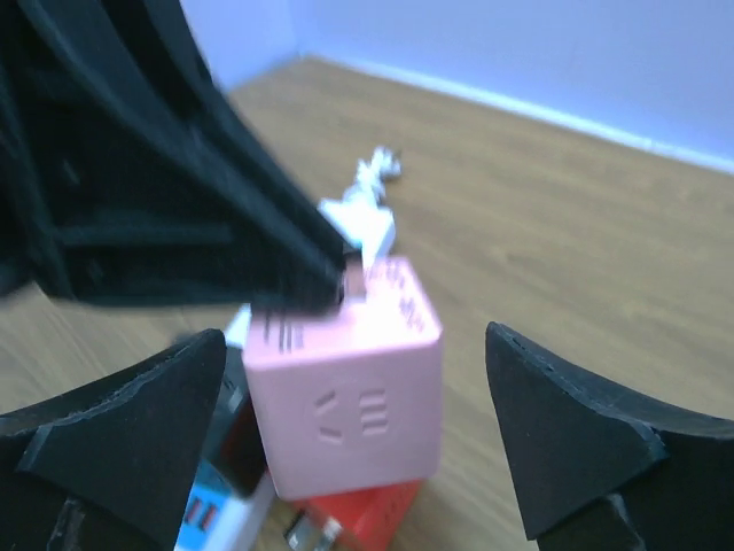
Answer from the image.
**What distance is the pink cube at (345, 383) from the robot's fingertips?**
0.8 inches

